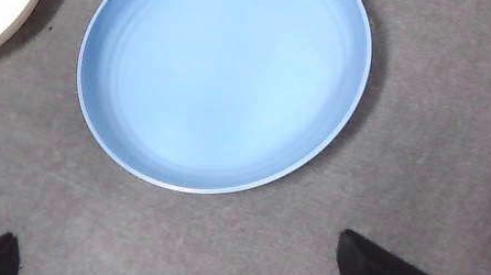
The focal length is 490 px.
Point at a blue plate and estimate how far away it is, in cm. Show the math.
Pixel: (225, 63)
Edge pixels: (78, 62), (371, 62)
Size in the image = 371 - 78 = 293 px
True size ≈ 19.7 cm
Distance = focal length * true size / size in the image = 490 * 19.7 / 293 = 32.9 cm
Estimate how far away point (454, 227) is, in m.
0.285
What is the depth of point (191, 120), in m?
0.344
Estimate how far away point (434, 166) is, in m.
0.300
